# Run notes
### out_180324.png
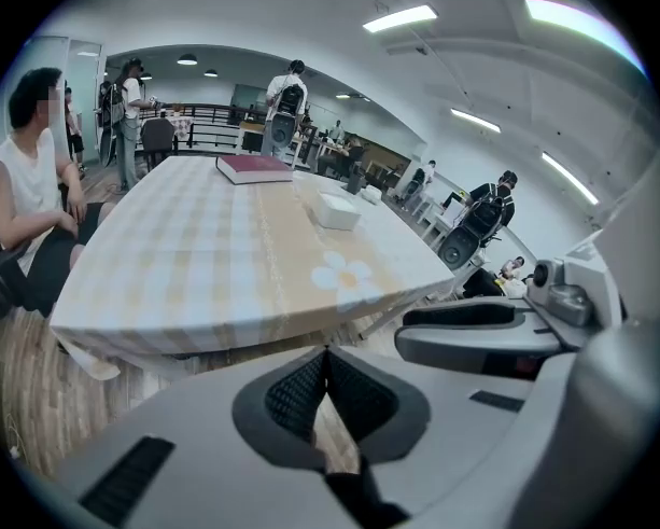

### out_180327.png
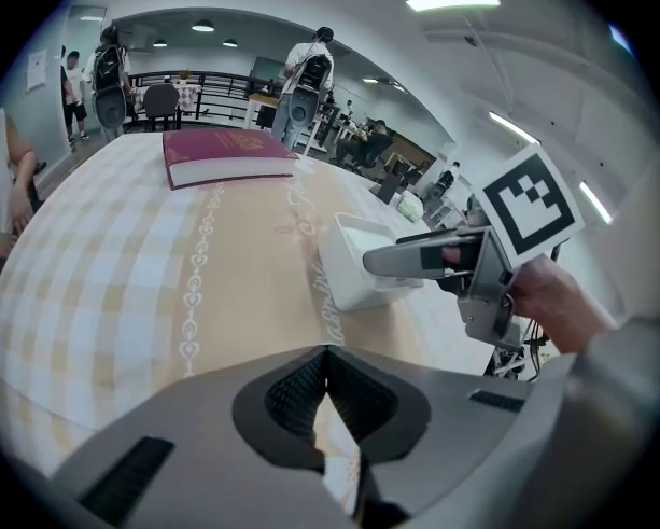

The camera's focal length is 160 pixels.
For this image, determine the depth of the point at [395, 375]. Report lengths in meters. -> 0.061 meters
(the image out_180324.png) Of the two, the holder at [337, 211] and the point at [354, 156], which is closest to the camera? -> The holder at [337, 211]
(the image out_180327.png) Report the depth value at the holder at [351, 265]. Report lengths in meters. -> 0.187 meters
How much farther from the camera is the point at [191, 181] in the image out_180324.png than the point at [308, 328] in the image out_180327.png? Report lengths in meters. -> 0.207 meters
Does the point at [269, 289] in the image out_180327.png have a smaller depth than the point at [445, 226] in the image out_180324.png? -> Yes
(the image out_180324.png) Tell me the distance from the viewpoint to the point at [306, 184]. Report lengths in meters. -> 0.681 meters
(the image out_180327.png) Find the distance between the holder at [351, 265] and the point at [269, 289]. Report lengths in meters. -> 0.101 meters
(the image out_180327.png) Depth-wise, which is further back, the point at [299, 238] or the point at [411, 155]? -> The point at [411, 155]
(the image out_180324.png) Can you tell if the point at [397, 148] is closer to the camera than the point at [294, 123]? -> No
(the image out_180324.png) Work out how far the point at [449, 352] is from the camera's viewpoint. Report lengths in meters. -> 0.076 meters
